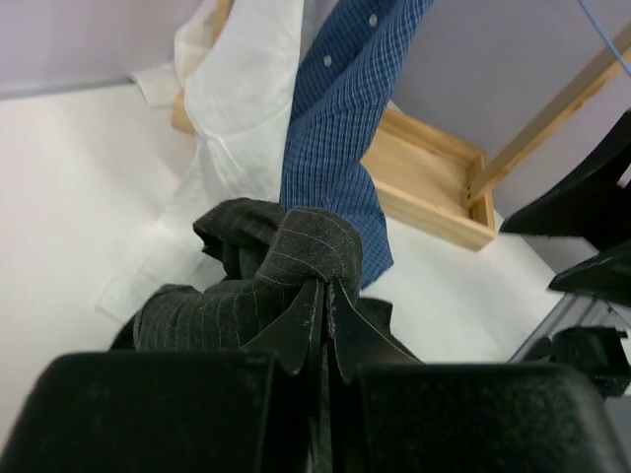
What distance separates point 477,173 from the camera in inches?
30.42

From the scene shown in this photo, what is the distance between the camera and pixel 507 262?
0.716 metres

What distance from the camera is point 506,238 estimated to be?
75.6 cm

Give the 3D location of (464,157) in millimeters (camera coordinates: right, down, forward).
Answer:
(305, -169, 812)

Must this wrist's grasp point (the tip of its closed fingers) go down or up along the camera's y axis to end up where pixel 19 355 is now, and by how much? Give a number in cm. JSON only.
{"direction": "down", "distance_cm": 9.9}

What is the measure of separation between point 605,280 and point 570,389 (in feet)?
0.880

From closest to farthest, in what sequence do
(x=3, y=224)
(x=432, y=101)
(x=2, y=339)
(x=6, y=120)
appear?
1. (x=2, y=339)
2. (x=3, y=224)
3. (x=6, y=120)
4. (x=432, y=101)

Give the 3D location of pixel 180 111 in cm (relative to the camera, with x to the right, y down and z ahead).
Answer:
(-21.8, -19.6, 59.9)

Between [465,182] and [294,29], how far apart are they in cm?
56.5

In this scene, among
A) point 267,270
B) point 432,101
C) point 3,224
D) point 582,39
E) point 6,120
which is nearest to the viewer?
point 267,270

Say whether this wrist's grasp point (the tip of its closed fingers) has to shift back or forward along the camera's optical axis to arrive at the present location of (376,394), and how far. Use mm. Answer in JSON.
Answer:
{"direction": "back", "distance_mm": 116}

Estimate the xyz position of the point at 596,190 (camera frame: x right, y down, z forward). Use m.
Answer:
(0.213, -0.036, 0.293)

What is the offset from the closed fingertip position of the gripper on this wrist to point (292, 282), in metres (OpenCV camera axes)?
(-0.012, -0.002, -0.001)

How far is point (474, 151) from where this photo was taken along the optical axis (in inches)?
31.53

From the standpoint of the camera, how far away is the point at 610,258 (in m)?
0.237

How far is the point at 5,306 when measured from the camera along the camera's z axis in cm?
39.9

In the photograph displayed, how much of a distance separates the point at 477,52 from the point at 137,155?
65.9 centimetres

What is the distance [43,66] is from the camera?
1.838 ft

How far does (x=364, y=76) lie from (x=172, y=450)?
40.5cm

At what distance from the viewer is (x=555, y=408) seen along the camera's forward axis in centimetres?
3.1

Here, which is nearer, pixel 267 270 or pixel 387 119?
pixel 267 270

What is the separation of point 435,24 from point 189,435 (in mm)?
928

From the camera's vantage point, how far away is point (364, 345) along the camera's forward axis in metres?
0.084

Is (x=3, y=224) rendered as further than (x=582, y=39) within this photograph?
No

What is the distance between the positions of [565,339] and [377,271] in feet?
0.863

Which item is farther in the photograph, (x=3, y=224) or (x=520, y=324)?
(x=520, y=324)

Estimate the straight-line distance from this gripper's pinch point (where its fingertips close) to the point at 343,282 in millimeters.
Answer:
9
